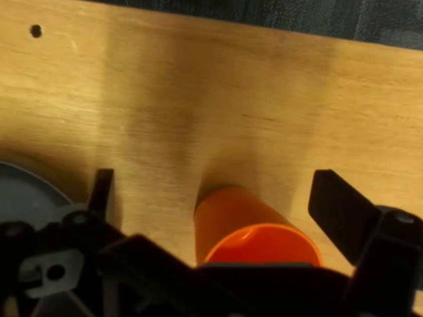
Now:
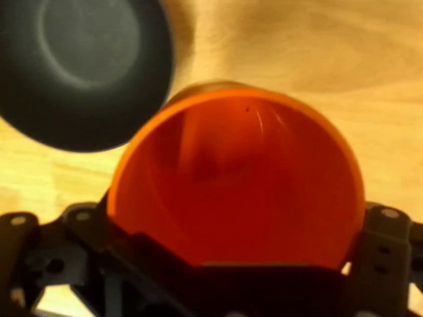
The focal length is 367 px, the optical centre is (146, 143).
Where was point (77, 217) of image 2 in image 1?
on the gripper
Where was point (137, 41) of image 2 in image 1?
hidden
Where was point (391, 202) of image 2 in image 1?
out of view
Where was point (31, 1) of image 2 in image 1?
out of view
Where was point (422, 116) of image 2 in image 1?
hidden
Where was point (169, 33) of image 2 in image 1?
hidden
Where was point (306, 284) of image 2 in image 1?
on the gripper
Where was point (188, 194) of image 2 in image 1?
out of view
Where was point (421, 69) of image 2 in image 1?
hidden
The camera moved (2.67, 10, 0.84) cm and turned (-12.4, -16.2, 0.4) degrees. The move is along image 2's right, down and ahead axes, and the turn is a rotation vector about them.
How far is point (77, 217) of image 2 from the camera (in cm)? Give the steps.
Match in image 1: it moves with the camera, so can't triangulate
Depth by eye ~ 11.5 cm
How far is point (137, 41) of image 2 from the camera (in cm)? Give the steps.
Match in image 1: hidden, so can't triangulate
Depth by eye ~ 32.2 cm
